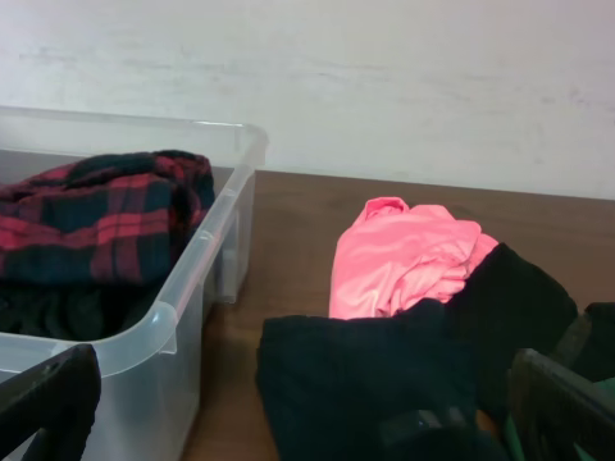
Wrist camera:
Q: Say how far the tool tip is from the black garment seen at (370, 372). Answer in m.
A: 0.17
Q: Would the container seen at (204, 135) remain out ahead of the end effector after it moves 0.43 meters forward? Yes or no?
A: no
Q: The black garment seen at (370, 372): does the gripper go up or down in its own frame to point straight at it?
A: down
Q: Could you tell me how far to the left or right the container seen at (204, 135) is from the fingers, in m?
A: 0.09 left
